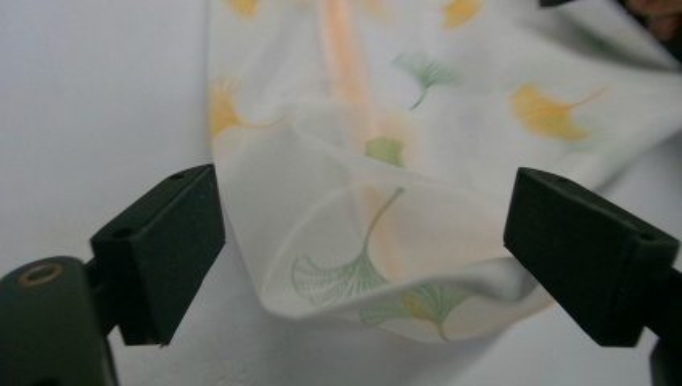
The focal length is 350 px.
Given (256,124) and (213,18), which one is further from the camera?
(213,18)

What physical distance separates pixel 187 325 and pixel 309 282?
0.188 feet

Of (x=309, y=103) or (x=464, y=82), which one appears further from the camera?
(x=464, y=82)

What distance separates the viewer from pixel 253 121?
0.678 feet

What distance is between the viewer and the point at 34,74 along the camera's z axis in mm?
178

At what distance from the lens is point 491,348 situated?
0.189 m

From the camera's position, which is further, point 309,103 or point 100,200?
point 309,103

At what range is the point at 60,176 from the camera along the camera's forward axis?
16.0cm

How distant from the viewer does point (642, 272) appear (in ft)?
0.218

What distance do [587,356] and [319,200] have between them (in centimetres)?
18.5

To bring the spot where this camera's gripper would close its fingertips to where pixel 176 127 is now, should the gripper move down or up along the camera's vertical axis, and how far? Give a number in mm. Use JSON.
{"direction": "up", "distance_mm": 38}

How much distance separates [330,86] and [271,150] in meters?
0.072

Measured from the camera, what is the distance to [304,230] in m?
0.184

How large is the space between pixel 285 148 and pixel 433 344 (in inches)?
5.23

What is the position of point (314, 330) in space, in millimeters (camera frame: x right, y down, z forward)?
(-13, 65, 165)

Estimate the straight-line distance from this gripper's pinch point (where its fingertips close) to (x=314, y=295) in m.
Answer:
0.080

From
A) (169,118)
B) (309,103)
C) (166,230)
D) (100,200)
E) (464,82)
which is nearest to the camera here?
(166,230)

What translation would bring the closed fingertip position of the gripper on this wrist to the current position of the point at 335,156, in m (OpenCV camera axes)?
(-0.013, -0.023, 0.093)

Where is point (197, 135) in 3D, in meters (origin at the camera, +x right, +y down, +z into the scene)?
(-0.079, -0.032, 0.191)

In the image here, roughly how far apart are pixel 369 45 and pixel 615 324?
25.1 centimetres

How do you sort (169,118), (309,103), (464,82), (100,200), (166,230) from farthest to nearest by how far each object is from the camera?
(464,82)
(309,103)
(169,118)
(100,200)
(166,230)

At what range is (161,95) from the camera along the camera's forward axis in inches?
7.71

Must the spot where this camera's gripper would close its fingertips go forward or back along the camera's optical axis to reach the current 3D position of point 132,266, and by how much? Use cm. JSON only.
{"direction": "back", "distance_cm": 4.6}

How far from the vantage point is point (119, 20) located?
0.210m

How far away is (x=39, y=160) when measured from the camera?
16.1 cm

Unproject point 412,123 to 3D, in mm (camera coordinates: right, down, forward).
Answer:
(51, -51, 252)

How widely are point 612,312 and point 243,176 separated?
0.163 metres
